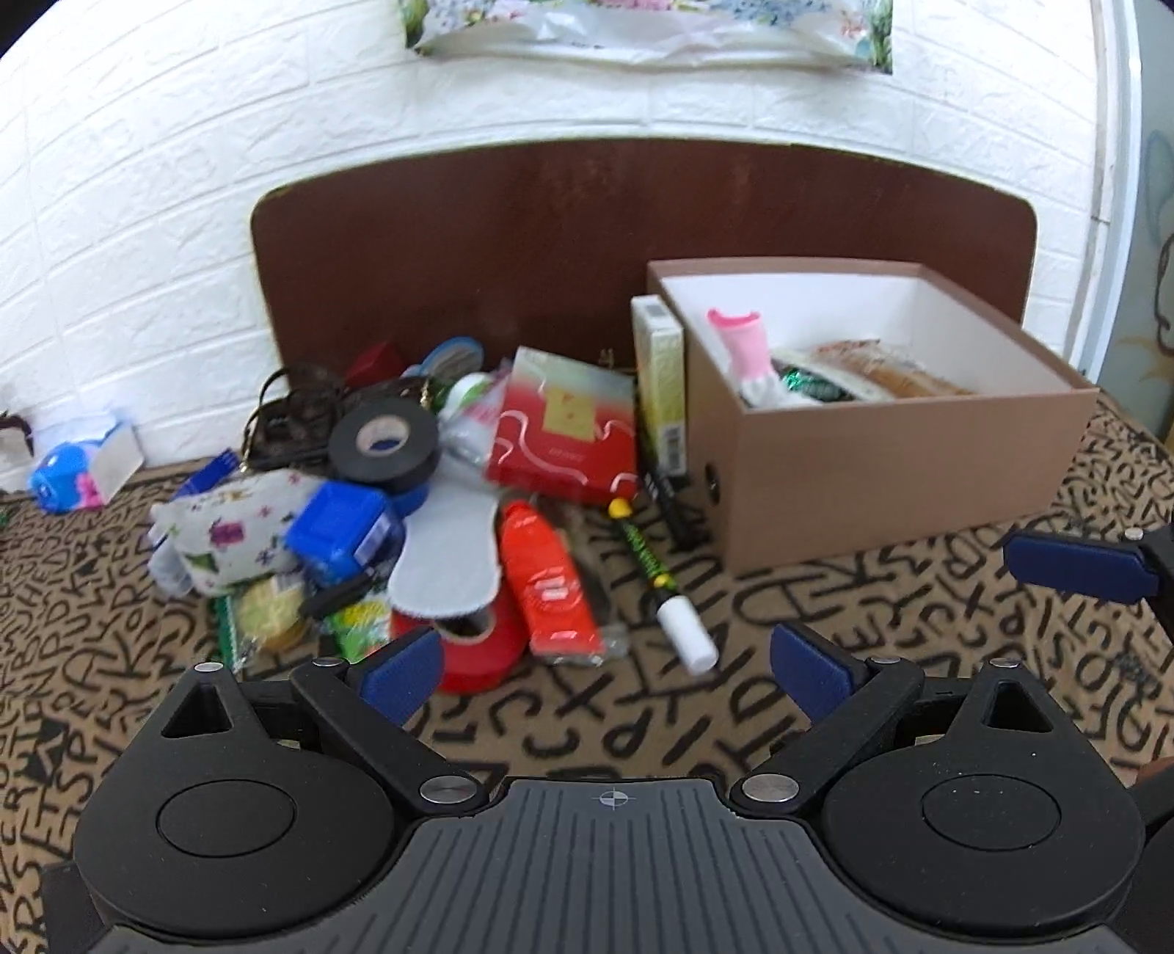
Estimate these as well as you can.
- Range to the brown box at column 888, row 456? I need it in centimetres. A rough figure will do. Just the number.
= 28
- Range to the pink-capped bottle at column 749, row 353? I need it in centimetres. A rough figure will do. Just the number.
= 43
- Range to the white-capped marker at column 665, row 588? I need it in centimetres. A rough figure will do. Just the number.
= 30
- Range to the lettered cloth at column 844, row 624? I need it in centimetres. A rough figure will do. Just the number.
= 29
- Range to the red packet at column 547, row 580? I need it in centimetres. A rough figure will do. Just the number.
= 29
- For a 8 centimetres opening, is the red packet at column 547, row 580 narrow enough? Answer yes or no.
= Yes
